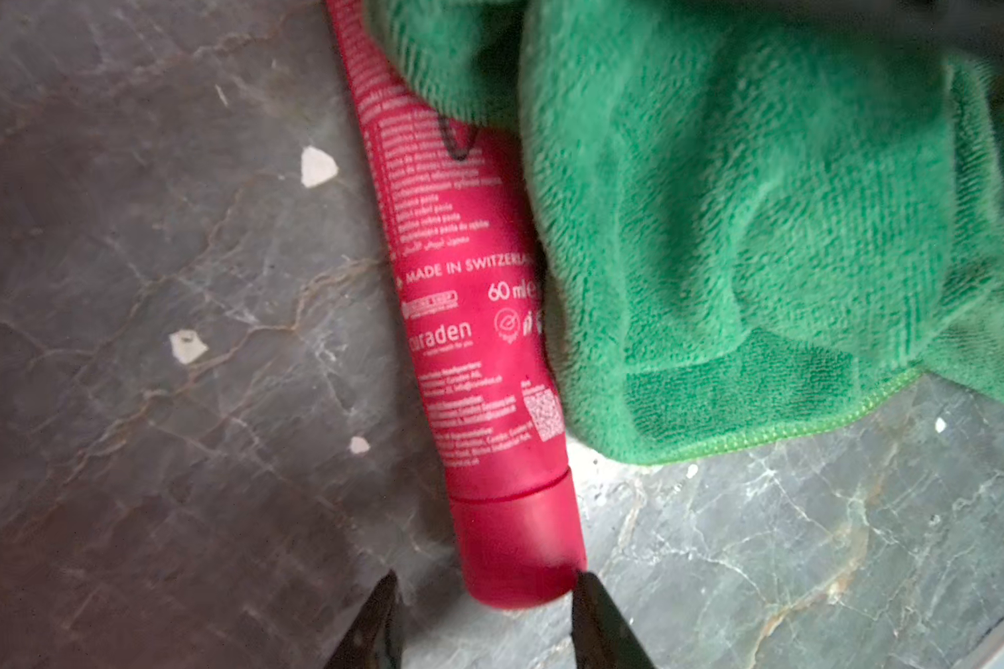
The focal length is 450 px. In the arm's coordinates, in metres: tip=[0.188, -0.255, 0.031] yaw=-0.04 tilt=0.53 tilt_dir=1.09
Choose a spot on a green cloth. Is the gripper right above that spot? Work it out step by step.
Green cloth: pixel (830, 215)
Where the gripper would land: (488, 595)
Offset right in the image: about 0.062 m
Offset up in the image: about 0.074 m
Image right, in the arm's axes = (cos(yaw), sin(yaw)) = (cos(-0.04), sin(-0.04)) = (0.999, -0.040)
Image up, in the arm's axes = (-sin(yaw), cos(yaw)) = (0.040, 0.999)
Move = offset right * image right + offset up * image up = 0.062 * (0.999, -0.040) + 0.074 * (0.040, 0.999) = (0.065, 0.071) m
Target = tip + move = (0.188, -0.255) + (0.065, 0.071) = (0.253, -0.184) m
Length of the move = sqrt(0.065^2 + 0.071^2) = 0.096 m
Lined up (within 0.02 m)? 0.096 >= 0.02, so no
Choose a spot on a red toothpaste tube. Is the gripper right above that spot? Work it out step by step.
Red toothpaste tube: pixel (445, 165)
Where the gripper would land: (488, 595)
Offset right in the image: about -0.009 m
Offset up in the image: about 0.084 m
Image right, in the arm's axes = (cos(yaw), sin(yaw)) = (cos(-0.04), sin(-0.04)) = (0.999, -0.040)
Image up, in the arm's axes = (-sin(yaw), cos(yaw)) = (0.040, 0.999)
Move = offset right * image right + offset up * image up = -0.009 * (0.999, -0.040) + 0.084 * (0.040, 0.999) = (-0.006, 0.084) m
Target = tip + move = (0.188, -0.255) + (-0.006, 0.084) = (0.182, -0.171) m
Length of the move = sqrt((-0.006)^2 + 0.084^2) = 0.084 m
Lined up (within 0.02 m)? 0.084 >= 0.02, so no
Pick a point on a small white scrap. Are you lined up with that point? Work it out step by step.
Small white scrap: pixel (316, 162)
Where the gripper would land: (488, 595)
Offset right in the image: about -0.037 m
Offset up in the image: about 0.092 m
Image right, in the arm's axes = (cos(yaw), sin(yaw)) = (cos(-0.04), sin(-0.04)) = (0.999, -0.040)
Image up, in the arm's axes = (-sin(yaw), cos(yaw)) = (0.040, 0.999)
Move = offset right * image right + offset up * image up = -0.037 * (0.999, -0.040) + 0.092 * (0.040, 0.999) = (-0.033, 0.093) m
Target = tip + move = (0.188, -0.255) + (-0.033, 0.093) = (0.155, -0.162) m
Length of the move = sqrt((-0.033)^2 + 0.093^2) = 0.099 m
Lined up (within 0.02 m)? 0.099 >= 0.02, so no
